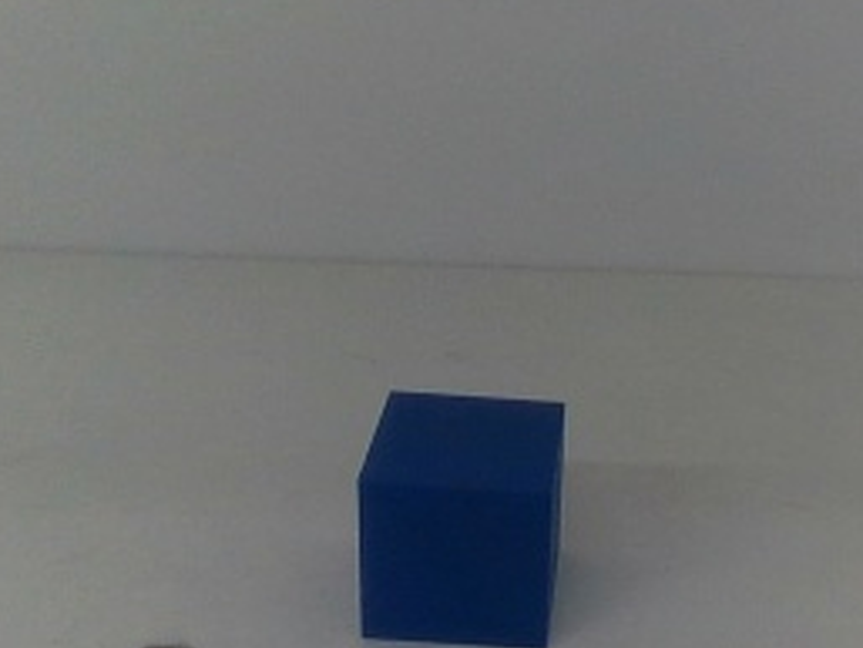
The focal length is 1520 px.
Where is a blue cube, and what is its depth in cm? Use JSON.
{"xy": [461, 522], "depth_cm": 39.6}
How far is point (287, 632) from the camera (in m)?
0.41
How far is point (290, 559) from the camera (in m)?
0.45
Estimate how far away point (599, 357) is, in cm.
58.6
